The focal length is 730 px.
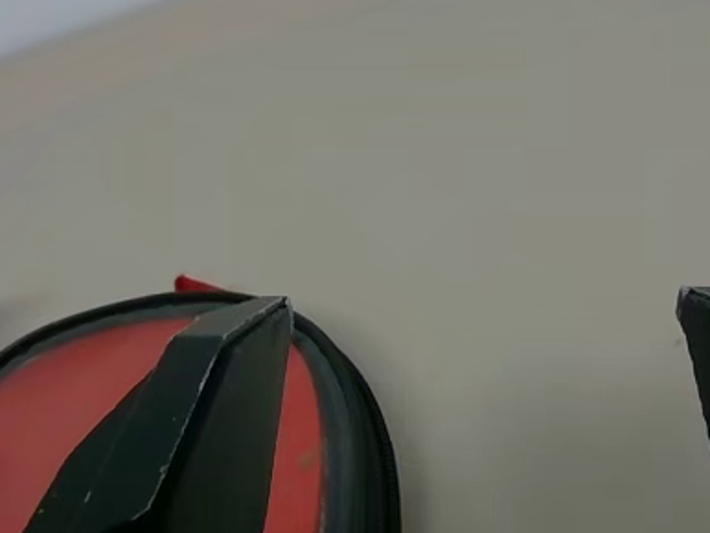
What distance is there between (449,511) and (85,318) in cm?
14.3

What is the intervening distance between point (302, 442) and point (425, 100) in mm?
203

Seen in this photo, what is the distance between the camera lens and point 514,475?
17.8 centimetres

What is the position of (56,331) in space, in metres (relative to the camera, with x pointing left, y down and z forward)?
(0.101, 0.022, 0.253)

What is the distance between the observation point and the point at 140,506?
61 mm

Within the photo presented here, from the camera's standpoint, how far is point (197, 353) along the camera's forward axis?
0.077 meters

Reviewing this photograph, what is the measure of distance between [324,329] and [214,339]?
0.530 feet

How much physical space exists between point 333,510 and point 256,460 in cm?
9.7

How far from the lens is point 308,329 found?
0.230m

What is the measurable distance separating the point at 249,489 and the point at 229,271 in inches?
8.01

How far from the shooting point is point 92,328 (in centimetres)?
24.8

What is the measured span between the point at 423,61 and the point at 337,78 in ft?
0.157

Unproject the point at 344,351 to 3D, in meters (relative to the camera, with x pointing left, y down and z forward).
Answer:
(0.003, 0.027, 0.229)

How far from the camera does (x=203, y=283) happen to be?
0.273 metres

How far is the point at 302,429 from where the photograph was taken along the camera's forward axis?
0.198 meters

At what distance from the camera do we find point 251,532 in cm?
8.4

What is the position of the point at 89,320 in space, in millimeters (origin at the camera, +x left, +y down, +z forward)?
(90, 18, 252)

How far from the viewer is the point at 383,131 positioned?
0.333 metres
